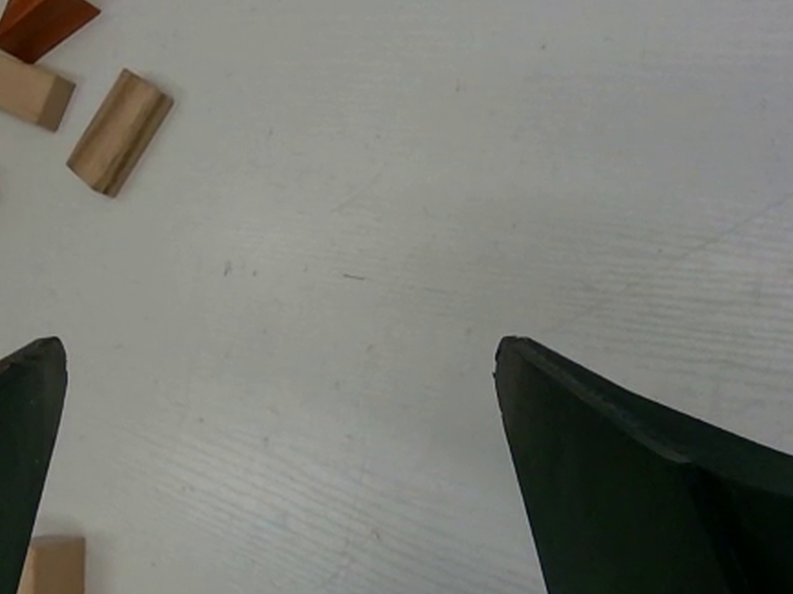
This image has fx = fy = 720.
Prompt: Tell me: right or left, which way does the wedge near (42, 15) have to move to be centred across the width of the photo?
Response: right

Prompt: Determine whether the lone cube near (52, 576) lies to the left or right of the gripper fingers in image coordinates.
Response: left

Prompt: After the gripper moves 0.02 m in its pointing direction, are the fingertips short of the point level with the lone cube near (52, 576)?
Response: No.

Prompt: With the lone cube near (52, 576) as the fixed target, is the wedge near (42, 15) moved down or up in the image?
Response: down

